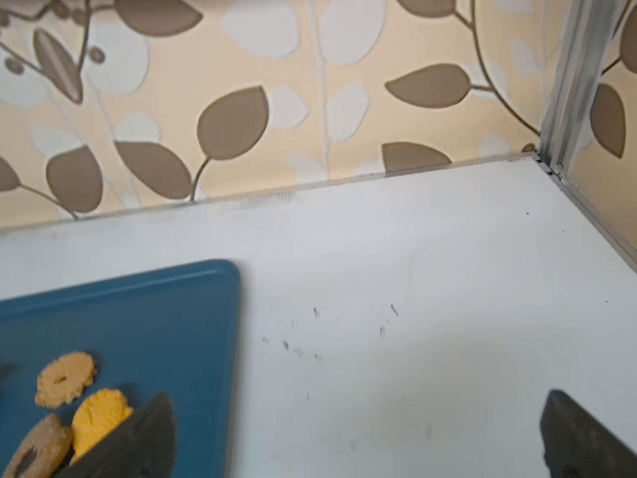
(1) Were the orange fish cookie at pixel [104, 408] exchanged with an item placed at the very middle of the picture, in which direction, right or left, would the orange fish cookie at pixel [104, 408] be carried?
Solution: right
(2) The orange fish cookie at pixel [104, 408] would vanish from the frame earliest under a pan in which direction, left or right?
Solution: right
